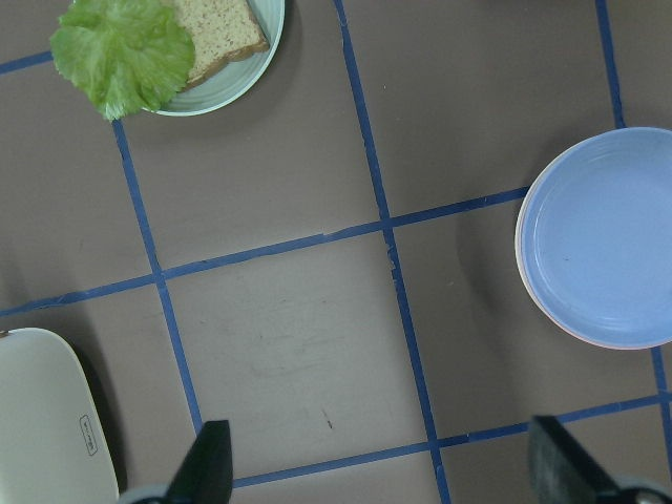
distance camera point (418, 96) about 48.0 centimetres
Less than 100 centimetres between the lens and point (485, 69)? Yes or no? yes
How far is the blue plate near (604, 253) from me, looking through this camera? about 48.2 centimetres
